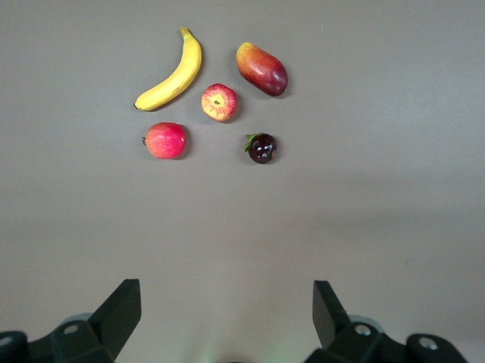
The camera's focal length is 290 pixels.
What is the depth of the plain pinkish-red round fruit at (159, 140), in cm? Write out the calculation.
True span ≈ 8.2 cm
Edge pixels: (143, 140), (185, 140)
Span in the image = 185 − 143 = 42 px
Depth = focal length × true span ÷ span in the image = 290 × 8.2 ÷ 42 = 56.6 cm
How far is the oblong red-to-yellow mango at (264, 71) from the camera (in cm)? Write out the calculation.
True span ≈ 11.7 cm
Edge pixels: (236, 52), (286, 86)
Span in the image = √((286 − 236)² + (86 − 52)²) = 60 px
Depth = focal length × true span ÷ span in the image = 290 × 11.7 ÷ 60 = 56.5 cm
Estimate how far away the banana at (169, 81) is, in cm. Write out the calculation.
True span ≈ 16.8 cm
Edge pixels: (152, 110), (196, 39)
Span in the image = √((196 − 152)² + (110 − 39)²) = 84 px
Depth = focal length × true span ÷ span in the image = 290 × 16.8 ÷ 84 = 58.0 cm
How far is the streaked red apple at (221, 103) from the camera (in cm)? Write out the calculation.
True span ≈ 6.9 cm
Edge pixels: (203, 94), (236, 111)
Span in the image = √((236 − 203)² + (111 − 94)²) = 37 px
Depth = focal length × true span ÷ span in the image = 290 × 6.9 ÷ 37 = 54.1 cm
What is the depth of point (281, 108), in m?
0.614
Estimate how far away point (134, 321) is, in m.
0.143
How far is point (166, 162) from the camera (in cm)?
64.9
